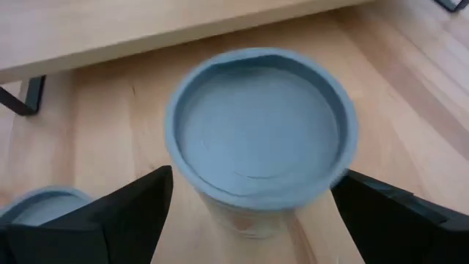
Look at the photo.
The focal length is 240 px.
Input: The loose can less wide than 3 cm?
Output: nope
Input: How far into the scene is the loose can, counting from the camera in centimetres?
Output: 8.5 cm
